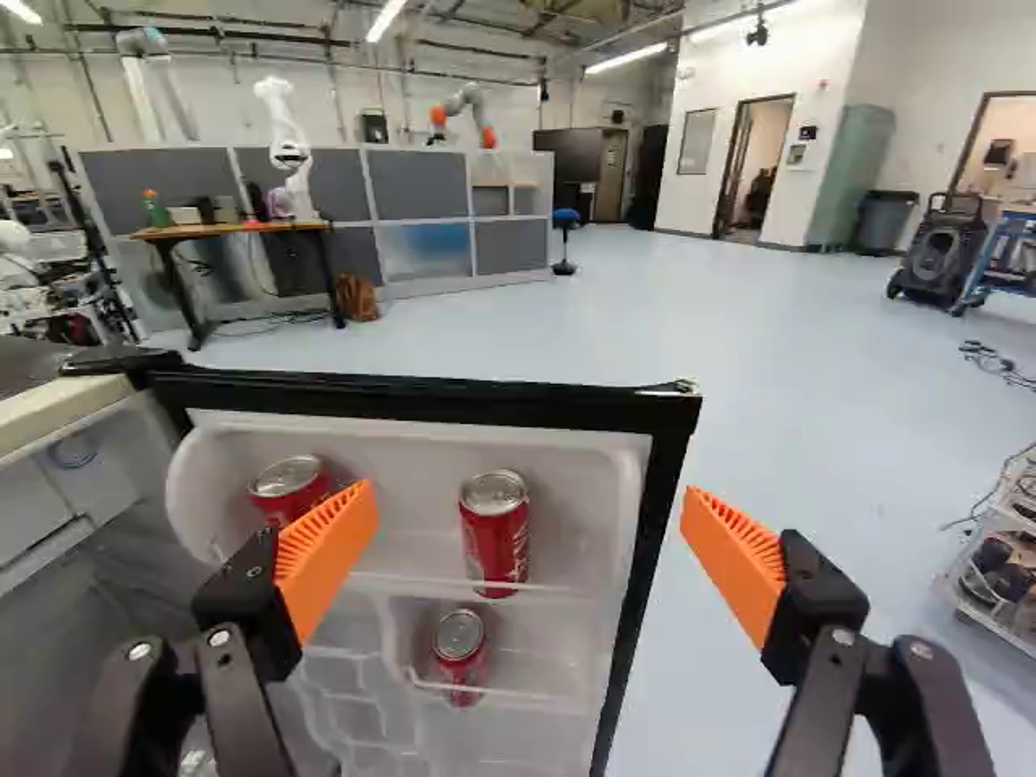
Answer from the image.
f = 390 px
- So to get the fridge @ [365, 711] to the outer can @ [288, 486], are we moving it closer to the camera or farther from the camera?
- closer
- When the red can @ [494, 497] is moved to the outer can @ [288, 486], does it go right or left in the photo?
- left
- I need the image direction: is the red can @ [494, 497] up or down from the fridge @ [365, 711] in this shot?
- up
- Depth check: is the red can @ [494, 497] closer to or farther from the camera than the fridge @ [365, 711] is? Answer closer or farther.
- closer
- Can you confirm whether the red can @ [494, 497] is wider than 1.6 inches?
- yes
